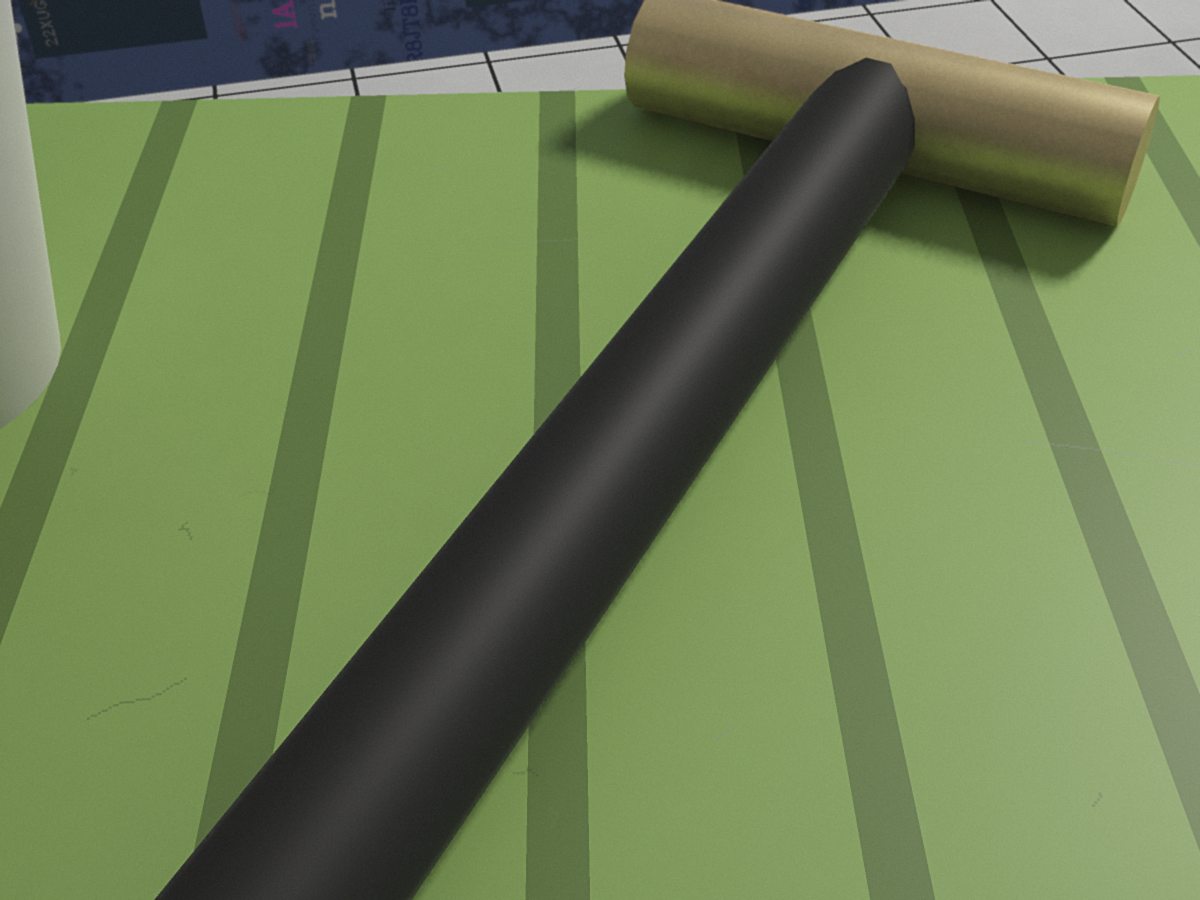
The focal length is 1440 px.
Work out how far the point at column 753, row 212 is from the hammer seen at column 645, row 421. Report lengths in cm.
5.8
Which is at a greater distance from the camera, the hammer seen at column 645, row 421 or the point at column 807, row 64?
point at column 807, row 64
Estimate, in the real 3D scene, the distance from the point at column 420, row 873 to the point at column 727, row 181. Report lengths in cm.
18.3
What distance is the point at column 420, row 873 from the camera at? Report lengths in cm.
17.7
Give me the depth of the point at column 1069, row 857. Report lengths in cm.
19.2
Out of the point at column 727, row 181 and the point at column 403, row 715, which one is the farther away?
point at column 727, row 181
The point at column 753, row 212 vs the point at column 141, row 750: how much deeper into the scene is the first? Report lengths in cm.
5.3
